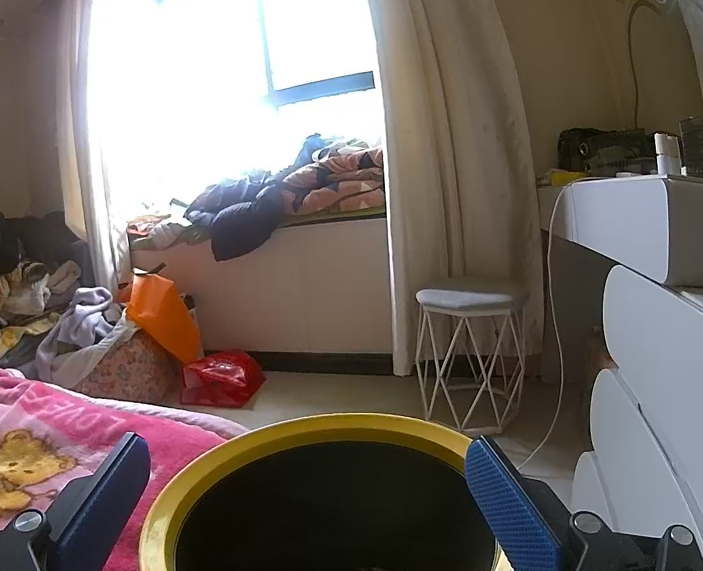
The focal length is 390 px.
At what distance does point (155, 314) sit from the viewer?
1470 mm

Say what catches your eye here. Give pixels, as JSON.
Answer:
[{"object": "white wire stool", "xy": [471, 353]}]

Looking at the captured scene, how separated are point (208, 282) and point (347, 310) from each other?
664 mm

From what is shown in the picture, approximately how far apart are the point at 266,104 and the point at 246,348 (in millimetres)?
1481

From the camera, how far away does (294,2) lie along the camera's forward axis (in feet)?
6.584

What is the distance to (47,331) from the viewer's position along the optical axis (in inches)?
55.69

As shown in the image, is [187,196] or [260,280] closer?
[260,280]

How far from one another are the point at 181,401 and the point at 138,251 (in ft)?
2.775

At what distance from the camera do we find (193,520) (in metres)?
0.249

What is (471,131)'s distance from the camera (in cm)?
121.8

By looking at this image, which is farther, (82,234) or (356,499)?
(82,234)

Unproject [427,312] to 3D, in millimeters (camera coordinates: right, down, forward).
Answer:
(222, 75, 1123)

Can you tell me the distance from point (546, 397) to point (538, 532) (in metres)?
1.405

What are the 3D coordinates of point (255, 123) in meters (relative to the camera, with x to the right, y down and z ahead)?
(-0.562, -1.013, 2.232)

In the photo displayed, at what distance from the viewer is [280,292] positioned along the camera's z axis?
1.650 metres

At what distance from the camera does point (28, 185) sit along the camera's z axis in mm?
2026

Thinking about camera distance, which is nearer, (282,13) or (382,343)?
(382,343)

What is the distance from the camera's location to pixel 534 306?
1293 mm
